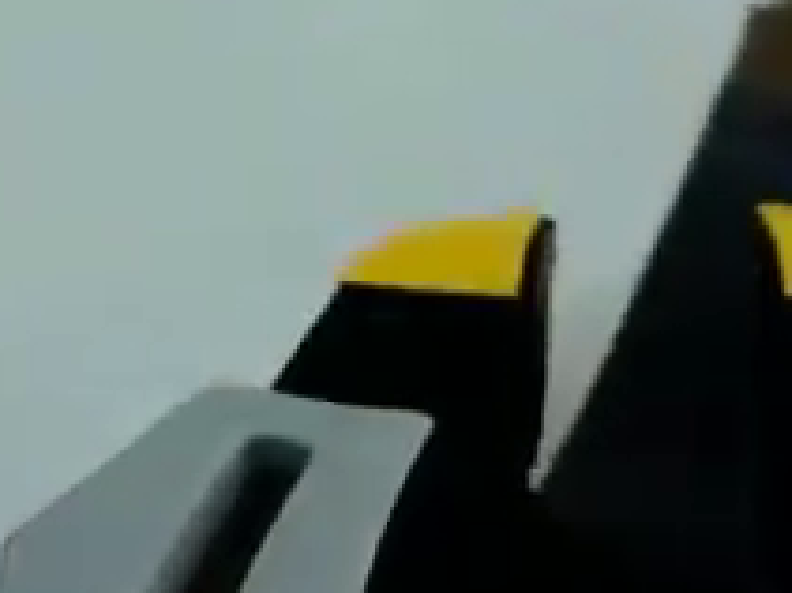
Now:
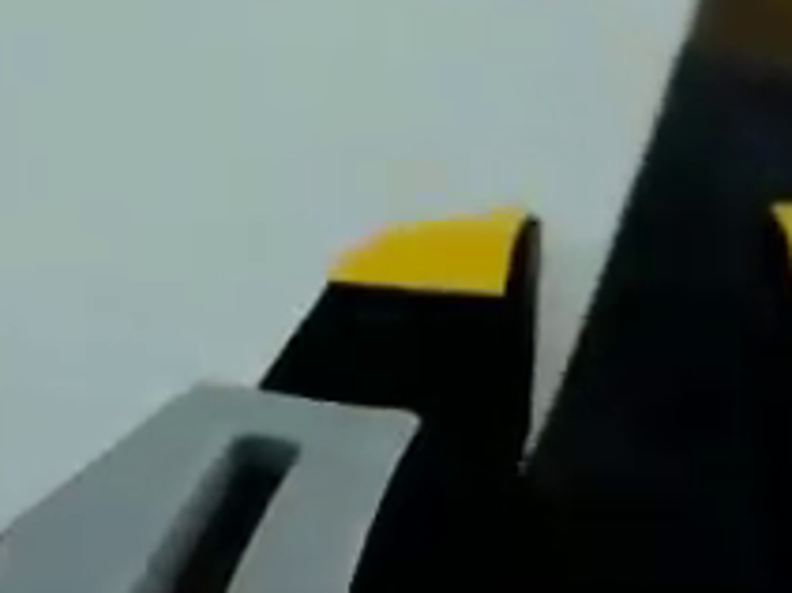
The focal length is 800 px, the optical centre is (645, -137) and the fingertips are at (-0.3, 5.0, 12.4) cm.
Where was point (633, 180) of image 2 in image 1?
[667, 207]
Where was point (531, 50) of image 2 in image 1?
[576, 80]
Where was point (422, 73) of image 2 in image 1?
[466, 96]
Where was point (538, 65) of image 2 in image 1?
[582, 95]
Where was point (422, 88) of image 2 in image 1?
[465, 111]
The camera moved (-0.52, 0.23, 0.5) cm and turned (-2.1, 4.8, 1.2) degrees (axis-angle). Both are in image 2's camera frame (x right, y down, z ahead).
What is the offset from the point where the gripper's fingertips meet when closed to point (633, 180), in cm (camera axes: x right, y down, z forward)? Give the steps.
Match in image 1: (667, 207)
Lens distortion: significant, but it mostly cancels in the depth
Without the rotation = (667, 207) rotated by (2.1, -4.8, -1.2) degrees = (607, 173)
Shift in x = 607 - 633 = -26 px
Pixels from centre = 607 - 645 = -38 px
Depth = (focal length * move right - pixels from centre * move ahead) / shift = (800 * (-0.52) - (-38) * 0.5) / (-26) = (-416 - (-19)) / (-26) = -397 / (-26) = 15.3 cm
Right of the camera ≈ -0.2 cm
Down from the camera ≈ 6.4 cm
Offset = (right, down, depth) - fingertips = (-0.2, 6.4, 15.3) - (-0.3, 5.0, 12.4) = (0.1, 1.4, 2.9) cm
Is that point where the fingertips would close? no
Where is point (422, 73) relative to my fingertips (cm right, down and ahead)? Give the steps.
Match in image 1: (466, 96)
Lens distortion: too large to triangulate
Depth ≈ 16.2 cm
Right of the camera ≈ -4.8 cm
Down from the camera ≈ 4.5 cm
Offset = (right, down, depth) - fingertips = (-4.8, 4.5, 16.2) - (-0.3, 5.0, 12.4) = (-4.5, -0.5, 3.8) cm
Is that point where the fingertips would close? no
